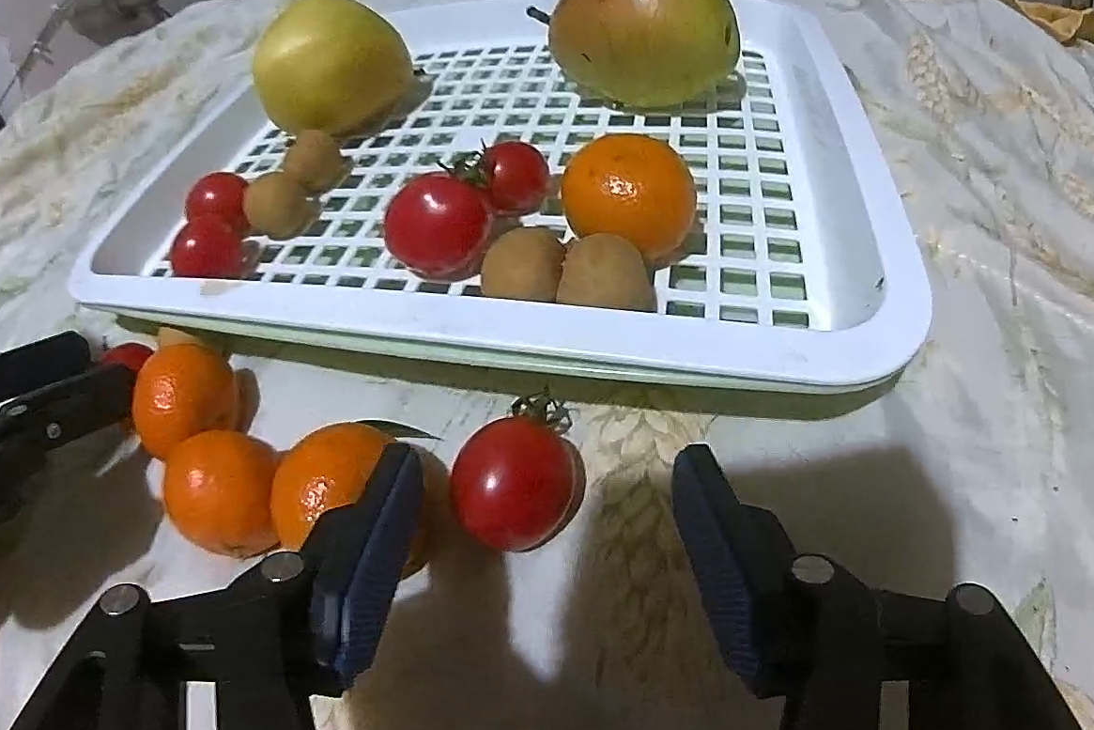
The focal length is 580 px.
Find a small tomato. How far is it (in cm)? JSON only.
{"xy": [516, 495], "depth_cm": 12.3}
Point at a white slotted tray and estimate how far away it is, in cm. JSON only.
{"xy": [855, 245], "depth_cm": 15.4}
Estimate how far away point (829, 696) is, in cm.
5.0
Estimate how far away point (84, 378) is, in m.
0.14
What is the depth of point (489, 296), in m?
0.16
